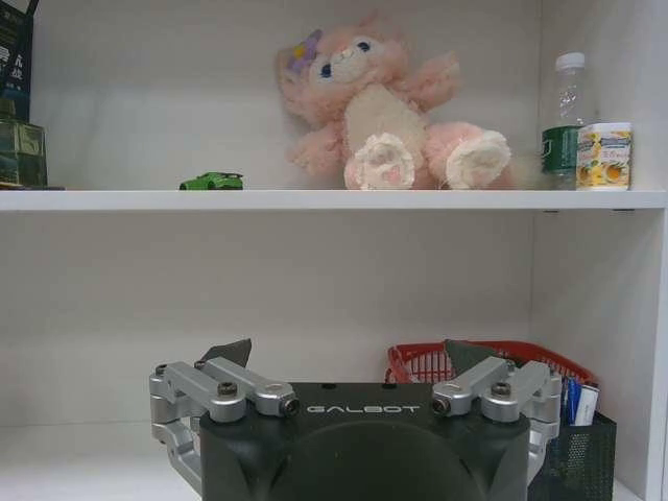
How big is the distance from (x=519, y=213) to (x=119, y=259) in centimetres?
63.1

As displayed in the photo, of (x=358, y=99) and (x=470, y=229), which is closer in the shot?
(x=358, y=99)

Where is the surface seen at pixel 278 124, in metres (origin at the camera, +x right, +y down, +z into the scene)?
(-0.077, -0.195, 0.615)

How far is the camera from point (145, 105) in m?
0.598

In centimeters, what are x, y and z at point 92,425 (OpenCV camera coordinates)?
(-36.3, 26.3, 62.2)

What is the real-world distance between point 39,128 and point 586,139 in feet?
2.169

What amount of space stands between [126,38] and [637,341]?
778 mm

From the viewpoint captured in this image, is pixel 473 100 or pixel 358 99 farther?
pixel 473 100

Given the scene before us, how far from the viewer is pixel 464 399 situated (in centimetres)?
12.3

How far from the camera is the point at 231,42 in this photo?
1.967 ft

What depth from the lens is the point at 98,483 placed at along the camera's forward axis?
0.489 metres

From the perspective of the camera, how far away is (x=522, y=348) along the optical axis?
0.653 meters

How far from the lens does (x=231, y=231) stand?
0.625m

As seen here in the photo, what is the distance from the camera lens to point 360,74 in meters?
0.517

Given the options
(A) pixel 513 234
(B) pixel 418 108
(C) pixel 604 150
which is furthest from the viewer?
(A) pixel 513 234

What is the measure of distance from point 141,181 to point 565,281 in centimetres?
63.9

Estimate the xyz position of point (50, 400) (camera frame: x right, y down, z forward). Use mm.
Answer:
(-429, 225, 624)

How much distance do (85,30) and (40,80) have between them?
9.7cm

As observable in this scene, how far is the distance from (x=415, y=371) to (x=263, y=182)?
0.381 metres

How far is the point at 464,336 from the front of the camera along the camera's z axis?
0.672 m

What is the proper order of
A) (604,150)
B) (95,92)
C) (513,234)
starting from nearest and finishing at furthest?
(604,150)
(95,92)
(513,234)

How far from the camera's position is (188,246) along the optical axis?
622mm
